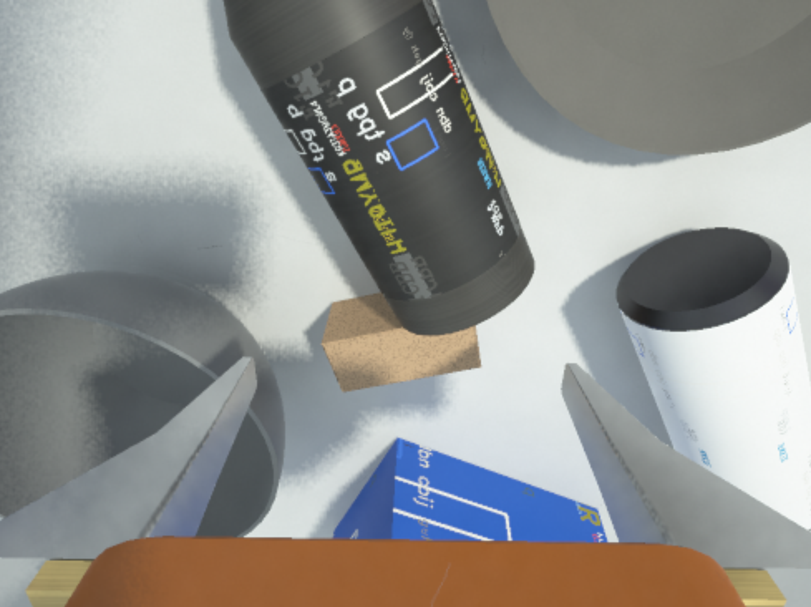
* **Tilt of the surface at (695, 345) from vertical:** 64°
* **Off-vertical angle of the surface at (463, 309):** 87°
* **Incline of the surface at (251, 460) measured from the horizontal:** 67°
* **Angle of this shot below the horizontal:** 58°
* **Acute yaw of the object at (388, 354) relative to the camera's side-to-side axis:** 15°
